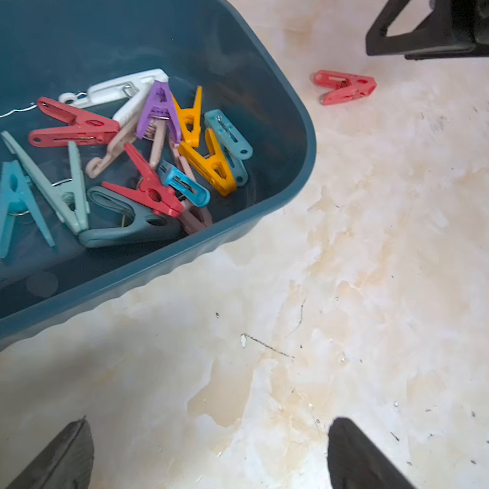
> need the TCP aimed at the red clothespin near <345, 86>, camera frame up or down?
up
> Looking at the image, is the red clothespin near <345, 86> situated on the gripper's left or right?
right
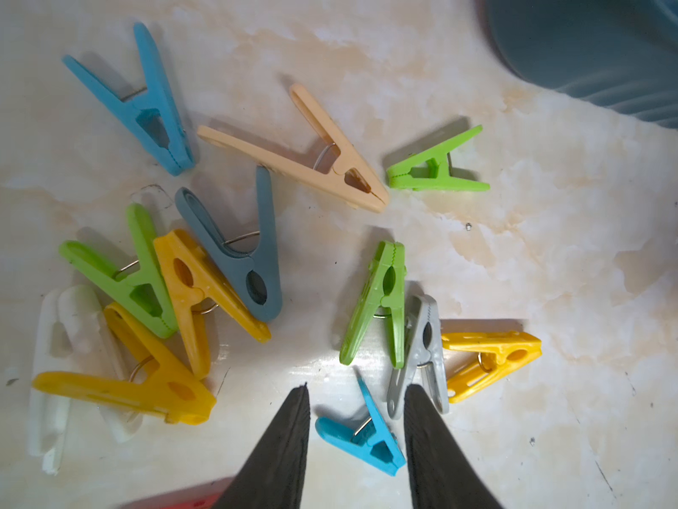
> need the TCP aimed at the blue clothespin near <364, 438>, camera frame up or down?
down
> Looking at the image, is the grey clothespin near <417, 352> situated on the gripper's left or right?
right
